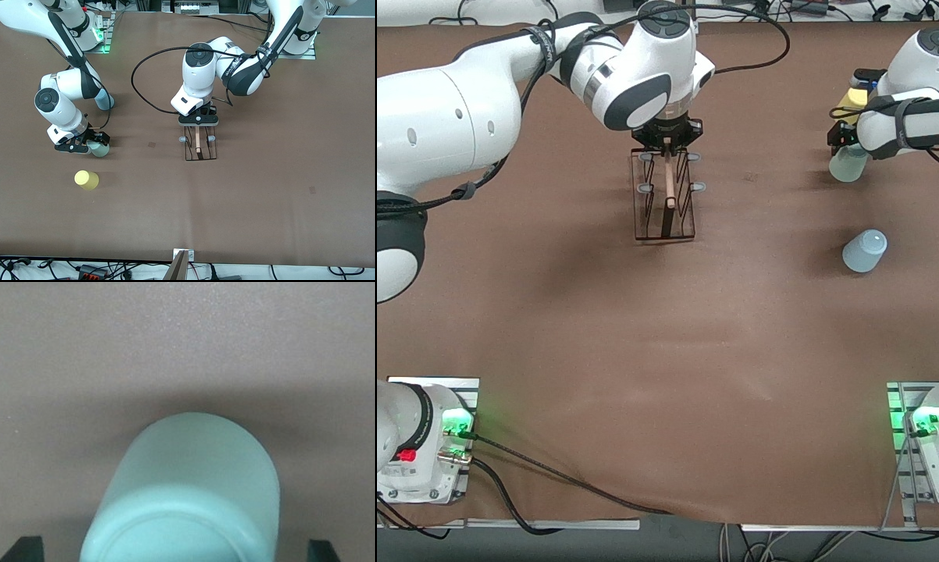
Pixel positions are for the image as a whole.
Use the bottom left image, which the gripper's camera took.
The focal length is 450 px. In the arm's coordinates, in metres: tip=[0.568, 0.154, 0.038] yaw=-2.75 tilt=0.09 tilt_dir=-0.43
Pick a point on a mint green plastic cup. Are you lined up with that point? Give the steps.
Mint green plastic cup: at (180, 543)
Where the gripper would land: (180, 550)
Gap right in the image ~ 0.006 m
Gap up in the image ~ 0.019 m
Image right, in the arm's axes = (cos(yaw), sin(yaw)) = (cos(-2.75), sin(-2.75)) = (-0.924, -0.382)
Image up, in the arm's axes = (-sin(yaw), cos(yaw)) = (0.382, -0.924)
Move = gap right * image right + gap up * image up = 0.006 * (-0.924, -0.382) + 0.019 * (0.382, -0.924) = (0.002, -0.020) m
Target = tip + move = (0.568, 0.154) + (0.002, -0.020) = (0.570, 0.134) m
Distance to move = sqrt(0.002**2 + (-0.020)**2) = 0.02010 m
Lined up (within 0.02 m)? 0.02010 >= 0.02, so no
